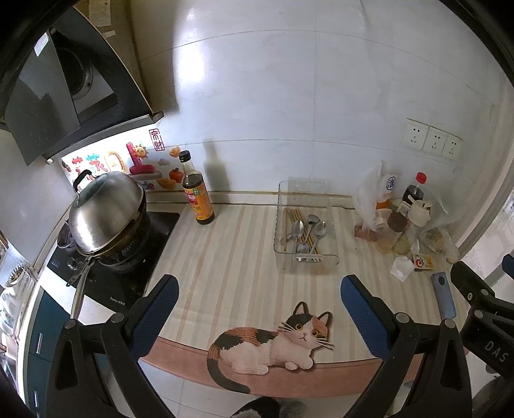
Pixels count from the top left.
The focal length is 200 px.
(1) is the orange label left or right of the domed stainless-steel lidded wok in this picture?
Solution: right
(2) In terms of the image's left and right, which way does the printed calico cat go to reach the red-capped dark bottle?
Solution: right
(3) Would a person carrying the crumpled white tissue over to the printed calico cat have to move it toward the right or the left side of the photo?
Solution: left
